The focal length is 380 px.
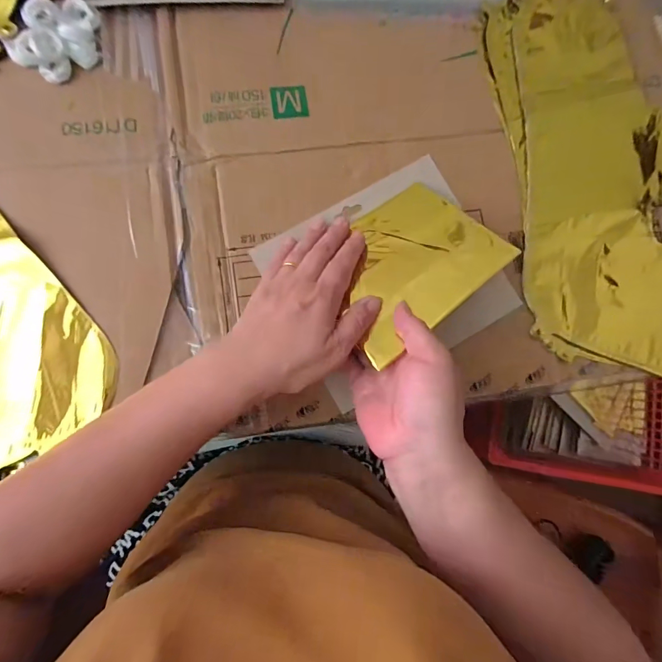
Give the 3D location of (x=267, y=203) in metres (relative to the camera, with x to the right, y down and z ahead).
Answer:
(-0.057, -0.115, 0.344)

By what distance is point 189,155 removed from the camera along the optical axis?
1.132 ft

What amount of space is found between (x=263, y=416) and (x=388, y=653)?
0.186 meters

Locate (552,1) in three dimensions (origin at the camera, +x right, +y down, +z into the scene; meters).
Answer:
(0.225, -0.334, 0.397)

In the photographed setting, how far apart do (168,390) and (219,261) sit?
12.9 cm

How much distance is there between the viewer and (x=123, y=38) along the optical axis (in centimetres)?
35.9

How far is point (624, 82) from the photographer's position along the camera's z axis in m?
0.393

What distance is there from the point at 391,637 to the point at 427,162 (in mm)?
359

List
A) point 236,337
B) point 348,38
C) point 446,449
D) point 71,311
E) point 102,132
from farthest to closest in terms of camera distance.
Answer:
point 348,38
point 102,132
point 71,311
point 236,337
point 446,449

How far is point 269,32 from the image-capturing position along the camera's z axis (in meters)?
0.376

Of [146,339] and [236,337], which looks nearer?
[236,337]

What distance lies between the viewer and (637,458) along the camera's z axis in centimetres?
72.7

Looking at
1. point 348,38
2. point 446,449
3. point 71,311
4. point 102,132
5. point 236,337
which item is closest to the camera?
point 446,449

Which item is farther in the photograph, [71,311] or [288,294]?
[71,311]

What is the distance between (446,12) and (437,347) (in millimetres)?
371

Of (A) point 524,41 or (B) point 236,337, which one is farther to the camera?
(A) point 524,41

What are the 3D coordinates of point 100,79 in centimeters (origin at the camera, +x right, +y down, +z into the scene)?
(-21.5, -23.4, 35.2)

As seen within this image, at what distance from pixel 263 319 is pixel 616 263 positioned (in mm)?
334

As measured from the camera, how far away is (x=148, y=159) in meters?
0.340

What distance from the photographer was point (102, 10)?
35.7cm

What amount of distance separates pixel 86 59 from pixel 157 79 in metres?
0.065

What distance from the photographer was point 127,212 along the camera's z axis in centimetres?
33.0

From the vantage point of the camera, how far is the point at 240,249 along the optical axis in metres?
0.337
